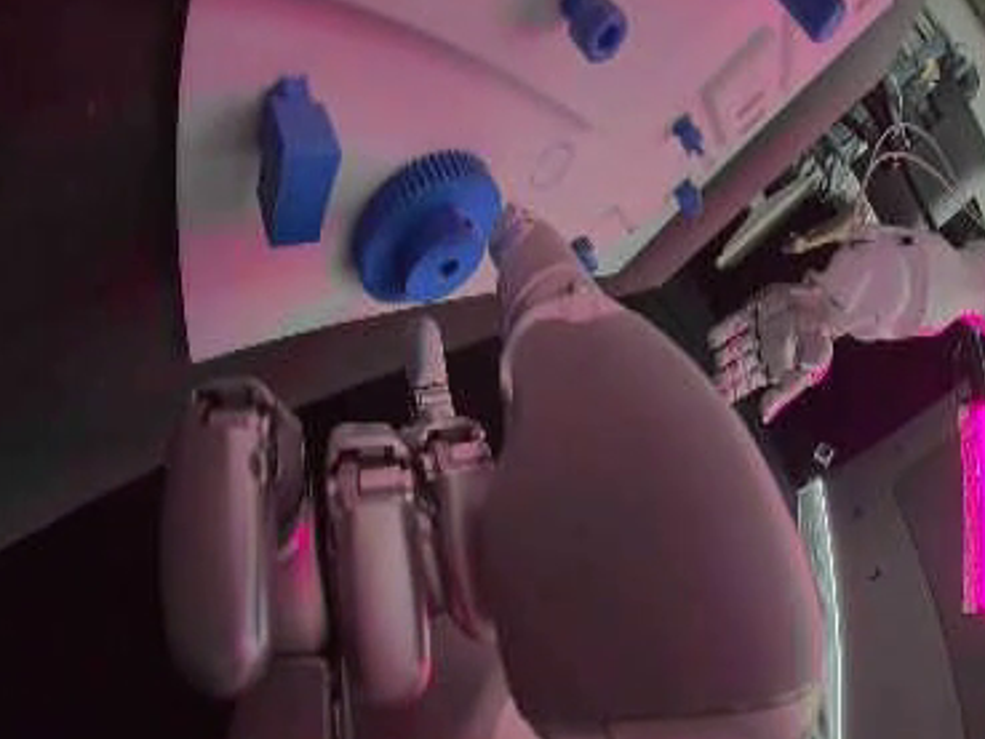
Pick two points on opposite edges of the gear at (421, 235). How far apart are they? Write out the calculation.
Actual span ≈ 5.9 cm
Endpoints: (365, 292), (489, 168)
Span in pixels = √((489 - 365)² + (292 - 168)²) = 175 px
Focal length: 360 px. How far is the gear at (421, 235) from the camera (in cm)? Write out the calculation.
Distance = focal length × actual span / span in pixels = 360 × 5.9 / 175 = 12.1 cm
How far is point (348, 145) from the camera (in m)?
0.089
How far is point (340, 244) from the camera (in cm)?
12.0
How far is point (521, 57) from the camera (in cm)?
9.0
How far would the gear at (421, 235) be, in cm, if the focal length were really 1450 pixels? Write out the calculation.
Distance = focal length × actual span / span in pixels = 1450 × 5.9 / 175 = 48.9 cm
